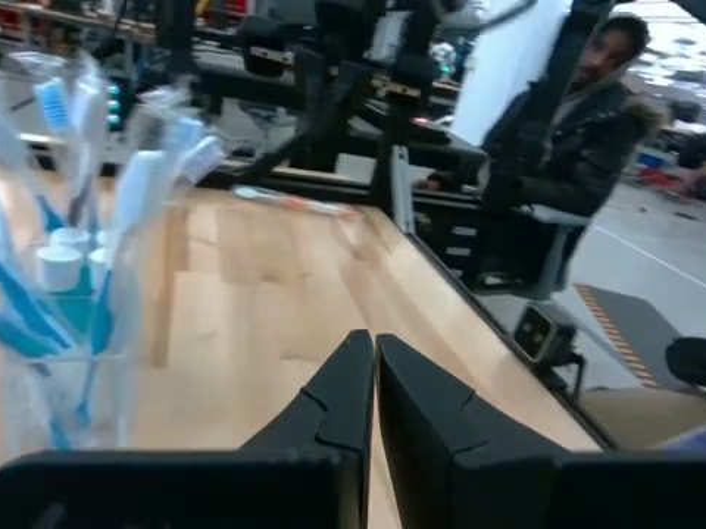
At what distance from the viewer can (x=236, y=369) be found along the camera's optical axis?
304mm

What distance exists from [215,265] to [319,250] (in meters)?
0.10

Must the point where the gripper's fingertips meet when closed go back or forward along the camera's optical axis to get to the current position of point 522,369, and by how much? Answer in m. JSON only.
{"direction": "forward", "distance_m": 0.250}

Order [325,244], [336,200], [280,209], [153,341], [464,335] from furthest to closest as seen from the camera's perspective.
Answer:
[336,200]
[280,209]
[325,244]
[464,335]
[153,341]

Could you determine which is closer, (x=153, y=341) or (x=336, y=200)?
(x=153, y=341)

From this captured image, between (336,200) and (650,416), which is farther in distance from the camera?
(336,200)

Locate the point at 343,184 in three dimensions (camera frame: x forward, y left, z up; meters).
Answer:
(0.633, 0.013, 0.106)

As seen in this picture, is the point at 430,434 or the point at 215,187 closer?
the point at 430,434

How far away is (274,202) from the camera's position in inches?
21.04

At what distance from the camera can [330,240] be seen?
48.0 cm

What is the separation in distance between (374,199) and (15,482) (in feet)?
2.05

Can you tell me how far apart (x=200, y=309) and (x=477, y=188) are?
0.64 m

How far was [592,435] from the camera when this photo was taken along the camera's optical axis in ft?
1.03

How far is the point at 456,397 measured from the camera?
0.07 m

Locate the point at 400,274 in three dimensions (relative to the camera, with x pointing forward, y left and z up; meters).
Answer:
(0.447, -0.044, -0.009)

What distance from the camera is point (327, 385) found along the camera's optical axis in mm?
78

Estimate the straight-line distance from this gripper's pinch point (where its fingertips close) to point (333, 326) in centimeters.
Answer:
25.3

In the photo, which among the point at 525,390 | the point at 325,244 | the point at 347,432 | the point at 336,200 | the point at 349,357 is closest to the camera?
the point at 347,432

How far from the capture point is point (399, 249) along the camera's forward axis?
48.9 centimetres

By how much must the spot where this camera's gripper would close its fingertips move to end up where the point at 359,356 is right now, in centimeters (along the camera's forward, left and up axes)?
(-1.7, 0.4, 0.2)

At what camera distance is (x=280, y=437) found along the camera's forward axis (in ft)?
0.20

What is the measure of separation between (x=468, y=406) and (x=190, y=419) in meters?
0.23

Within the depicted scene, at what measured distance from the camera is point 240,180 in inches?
22.11

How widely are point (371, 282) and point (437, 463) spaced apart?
0.36 m

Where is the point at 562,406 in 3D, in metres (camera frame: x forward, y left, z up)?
(0.334, -0.145, -0.098)

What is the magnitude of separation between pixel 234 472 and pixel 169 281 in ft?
1.20

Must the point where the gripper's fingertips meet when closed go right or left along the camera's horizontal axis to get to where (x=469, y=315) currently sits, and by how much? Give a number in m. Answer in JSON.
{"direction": "right", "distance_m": 0.094}
